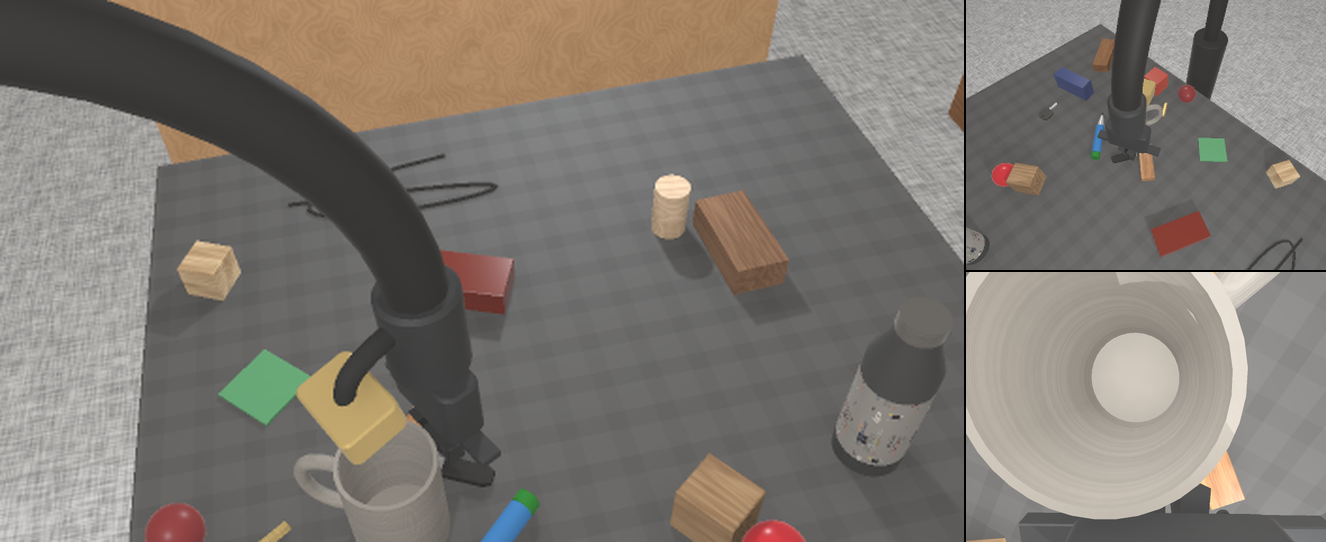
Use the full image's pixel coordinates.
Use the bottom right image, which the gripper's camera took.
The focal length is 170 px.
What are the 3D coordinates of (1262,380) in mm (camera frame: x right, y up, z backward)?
(80, 18, -116)

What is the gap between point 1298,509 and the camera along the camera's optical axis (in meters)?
0.132

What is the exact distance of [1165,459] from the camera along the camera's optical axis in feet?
0.186

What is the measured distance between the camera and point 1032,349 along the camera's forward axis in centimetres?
5.8

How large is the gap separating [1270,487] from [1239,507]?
2.9cm

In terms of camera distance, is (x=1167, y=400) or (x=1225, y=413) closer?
(x=1225, y=413)

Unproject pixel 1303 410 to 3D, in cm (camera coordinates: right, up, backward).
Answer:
(11.0, -0.3, -11.8)

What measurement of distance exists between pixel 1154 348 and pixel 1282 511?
0.160 meters

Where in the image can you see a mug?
[1105,383]

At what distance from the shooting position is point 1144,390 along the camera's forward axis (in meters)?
0.118

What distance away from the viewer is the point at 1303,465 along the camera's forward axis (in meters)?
0.126

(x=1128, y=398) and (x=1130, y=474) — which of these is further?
(x=1128, y=398)

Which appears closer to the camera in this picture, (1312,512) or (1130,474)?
(1130,474)

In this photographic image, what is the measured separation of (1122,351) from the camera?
11.4 cm

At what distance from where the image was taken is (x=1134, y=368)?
0.116 m

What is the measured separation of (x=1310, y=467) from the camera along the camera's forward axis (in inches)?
4.95

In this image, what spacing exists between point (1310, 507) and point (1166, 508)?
111 mm

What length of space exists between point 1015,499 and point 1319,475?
0.245 meters
